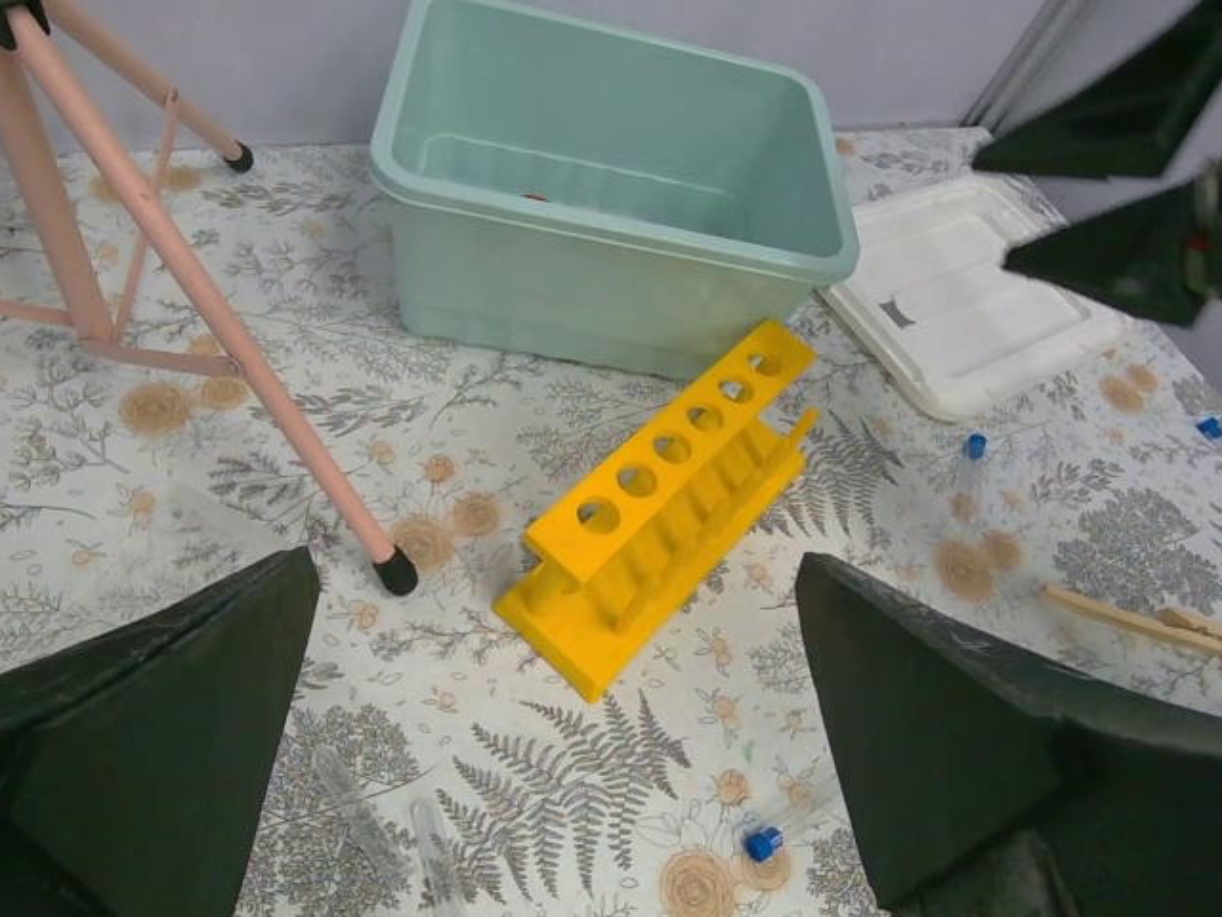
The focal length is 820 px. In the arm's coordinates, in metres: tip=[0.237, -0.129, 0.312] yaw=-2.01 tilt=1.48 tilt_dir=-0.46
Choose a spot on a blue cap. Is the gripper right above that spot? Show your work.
Blue cap: at (766, 839)
Going straight down, the gripper lands at: (428, 854)
Gap right in the picture ≈ 0.172 m
Gap up in the picture ≈ 0.013 m
Picture right, in the arm's axes = (cos(yaw), sin(yaw)) = (cos(-2.01), sin(-2.01)) = (-0.425, -0.905)
Picture up, in the arm's axes = (-sin(yaw), cos(yaw)) = (0.905, -0.425)
Move = gap right * picture right + gap up * picture up = 0.172 * (-0.425, -0.905) + 0.013 * (0.905, -0.425) = (-0.061, -0.161) m
Target = tip + move = (0.237, -0.129) + (-0.061, -0.161) = (0.176, -0.290) m
Length of the move = sqrt((-0.061)^2 + (-0.161)^2) = 0.172 m
Lined up (within 0.02 m)? 0.172 >= 0.02, so no
